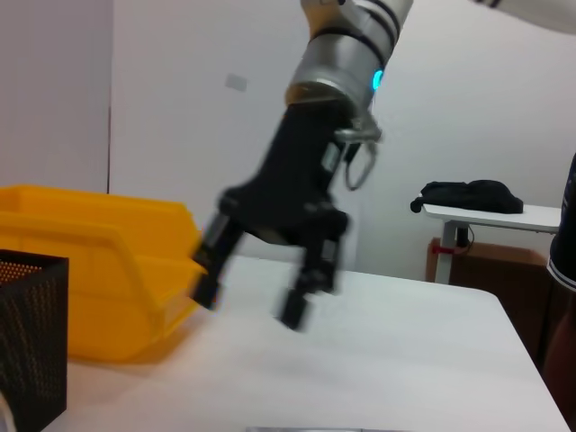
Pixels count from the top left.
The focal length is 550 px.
Okay, the spot at pixel (x=364, y=345) versus the spot at pixel (x=433, y=227): which one's closer to the camera? The spot at pixel (x=364, y=345)
I want the one farther from the camera, the spot at pixel (x=444, y=97) or the spot at pixel (x=81, y=307). The spot at pixel (x=444, y=97)
From where this photo was taken, how far away is the spot at pixel (x=89, y=412)? Roughly is fine. 15 inches
Estimate depth: the spot at pixel (x=427, y=313). Roughly is fine. 26 inches
Give the 3D distance separating the spot at pixel (x=433, y=227) and the spot at pixel (x=38, y=76). Roughly is fine. 92 inches
In this picture, how far from the camera is the spot at pixel (x=38, y=76)? Roughly is fine. 27 inches
